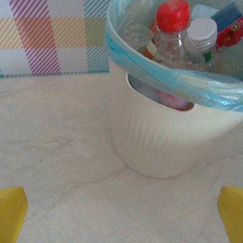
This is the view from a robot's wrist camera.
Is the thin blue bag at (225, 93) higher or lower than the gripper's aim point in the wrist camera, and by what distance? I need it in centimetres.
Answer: 1.1 centimetres up.
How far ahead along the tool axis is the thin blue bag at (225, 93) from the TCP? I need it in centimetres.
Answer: About 12.4 centimetres.
